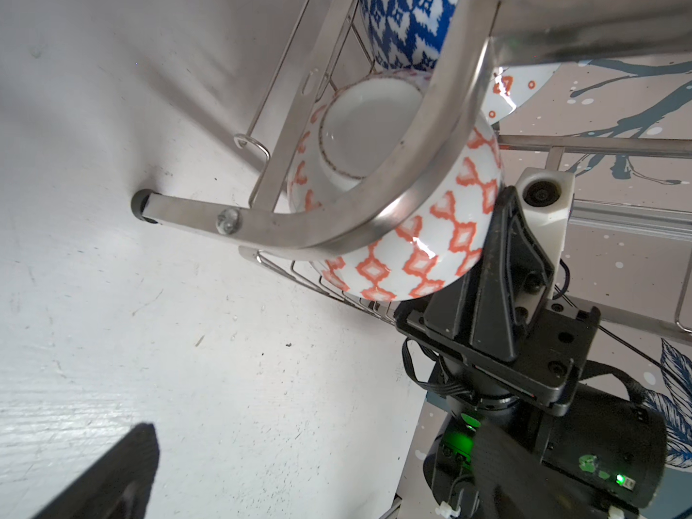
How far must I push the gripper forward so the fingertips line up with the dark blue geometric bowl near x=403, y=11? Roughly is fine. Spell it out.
thirteen centimetres
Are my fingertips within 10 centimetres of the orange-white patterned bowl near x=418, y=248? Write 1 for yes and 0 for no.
1
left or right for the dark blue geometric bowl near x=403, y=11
right
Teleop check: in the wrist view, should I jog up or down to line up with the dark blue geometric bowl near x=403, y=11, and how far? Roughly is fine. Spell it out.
up by eleven centimetres
